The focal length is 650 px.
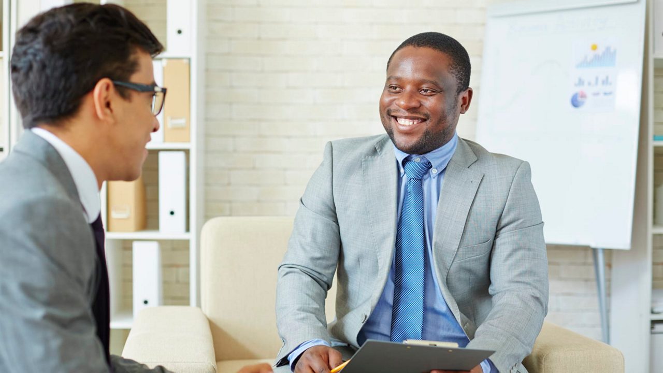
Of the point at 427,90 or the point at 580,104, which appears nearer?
the point at 427,90

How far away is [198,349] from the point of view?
166cm

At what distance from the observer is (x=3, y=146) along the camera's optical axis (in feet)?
9.09

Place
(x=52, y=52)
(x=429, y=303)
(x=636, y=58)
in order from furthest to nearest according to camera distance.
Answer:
(x=636, y=58), (x=429, y=303), (x=52, y=52)

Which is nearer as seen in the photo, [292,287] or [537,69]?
[292,287]

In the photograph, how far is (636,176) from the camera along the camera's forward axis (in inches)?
121

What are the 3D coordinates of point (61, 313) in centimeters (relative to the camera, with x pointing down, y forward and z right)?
(15, 77, -32)

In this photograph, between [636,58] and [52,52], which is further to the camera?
[636,58]

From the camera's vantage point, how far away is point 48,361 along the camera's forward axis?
767 millimetres

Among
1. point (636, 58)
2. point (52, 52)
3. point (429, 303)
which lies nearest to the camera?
point (52, 52)

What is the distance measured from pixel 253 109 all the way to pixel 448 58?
168cm

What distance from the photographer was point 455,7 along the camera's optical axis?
3250 mm

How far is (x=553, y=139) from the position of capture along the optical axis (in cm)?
296

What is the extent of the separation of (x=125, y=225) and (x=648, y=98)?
2402 millimetres

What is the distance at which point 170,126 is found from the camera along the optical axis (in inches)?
113

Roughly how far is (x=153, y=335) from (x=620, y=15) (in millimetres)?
2388

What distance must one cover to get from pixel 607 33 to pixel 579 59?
158 mm

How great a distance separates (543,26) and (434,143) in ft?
5.19

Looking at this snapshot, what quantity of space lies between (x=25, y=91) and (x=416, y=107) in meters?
1.00

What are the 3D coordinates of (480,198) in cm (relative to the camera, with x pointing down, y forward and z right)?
(3, 169, 38)

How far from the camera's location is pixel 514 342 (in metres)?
1.53

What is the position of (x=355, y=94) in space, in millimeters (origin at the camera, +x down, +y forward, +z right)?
(-458, 3256, 120)

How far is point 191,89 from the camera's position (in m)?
2.88
